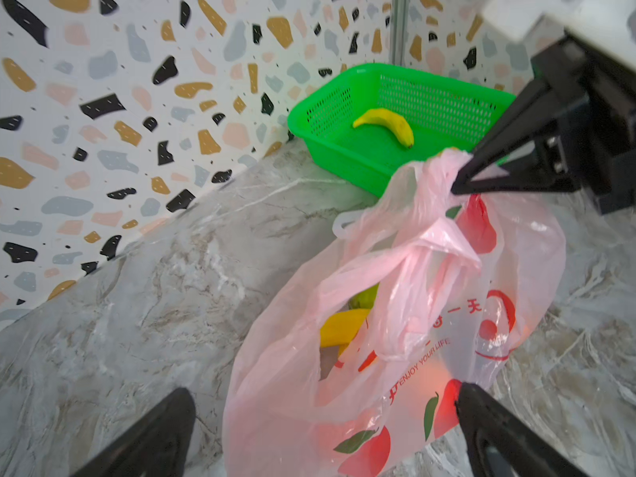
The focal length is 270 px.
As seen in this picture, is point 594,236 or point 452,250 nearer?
point 452,250

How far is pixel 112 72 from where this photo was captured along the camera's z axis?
42.3 cm

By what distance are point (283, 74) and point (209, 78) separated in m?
0.160

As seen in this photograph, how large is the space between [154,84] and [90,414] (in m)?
0.469

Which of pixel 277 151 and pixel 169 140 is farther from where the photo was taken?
pixel 277 151

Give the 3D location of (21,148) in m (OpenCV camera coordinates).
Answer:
(-0.415, -0.118, 0.399)

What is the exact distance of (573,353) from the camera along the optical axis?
30.0 cm

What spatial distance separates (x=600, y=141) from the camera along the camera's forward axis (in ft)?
0.479

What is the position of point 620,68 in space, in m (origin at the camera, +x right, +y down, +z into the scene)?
(0.155, -0.081, 0.136)

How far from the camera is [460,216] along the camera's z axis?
22.7 cm

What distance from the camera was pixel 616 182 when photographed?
5.66 inches

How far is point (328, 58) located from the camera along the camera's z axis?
644mm

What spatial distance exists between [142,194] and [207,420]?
0.404 meters

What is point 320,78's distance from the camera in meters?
0.656

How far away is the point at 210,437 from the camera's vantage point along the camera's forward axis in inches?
12.48

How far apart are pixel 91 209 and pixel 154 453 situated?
0.552 m

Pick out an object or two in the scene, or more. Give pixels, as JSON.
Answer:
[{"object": "yellow fruit", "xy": [340, 326]}]

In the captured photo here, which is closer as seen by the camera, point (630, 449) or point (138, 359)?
point (630, 449)
